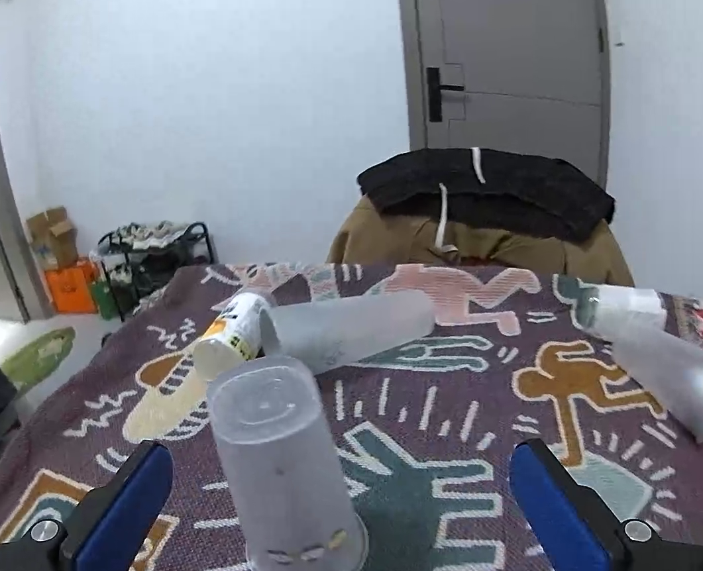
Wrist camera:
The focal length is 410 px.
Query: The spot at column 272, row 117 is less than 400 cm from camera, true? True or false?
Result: true
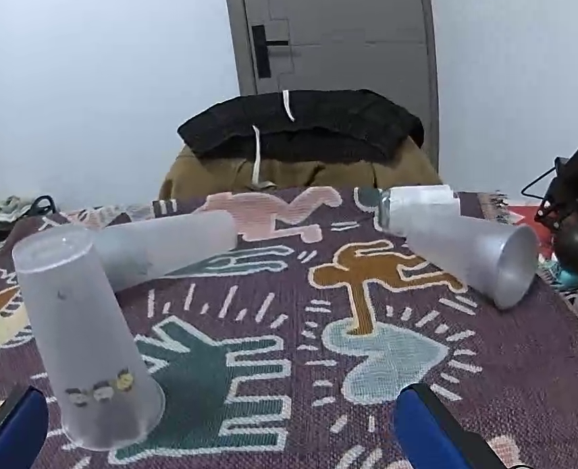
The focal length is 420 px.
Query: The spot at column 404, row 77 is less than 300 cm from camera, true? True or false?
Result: true
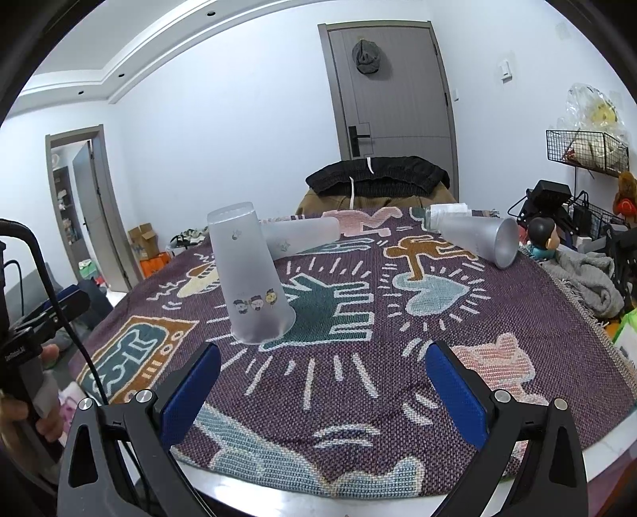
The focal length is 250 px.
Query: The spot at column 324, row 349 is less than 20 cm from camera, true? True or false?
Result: false
